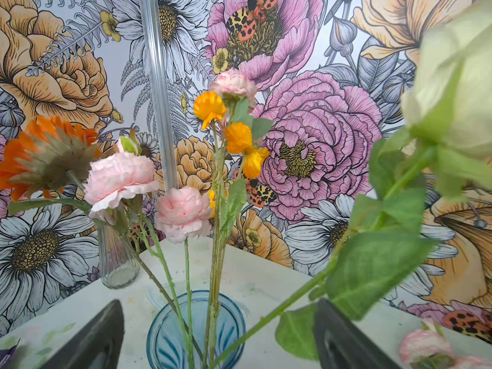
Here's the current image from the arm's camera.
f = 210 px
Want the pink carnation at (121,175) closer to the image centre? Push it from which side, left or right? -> left
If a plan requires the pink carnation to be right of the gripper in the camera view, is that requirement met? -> no
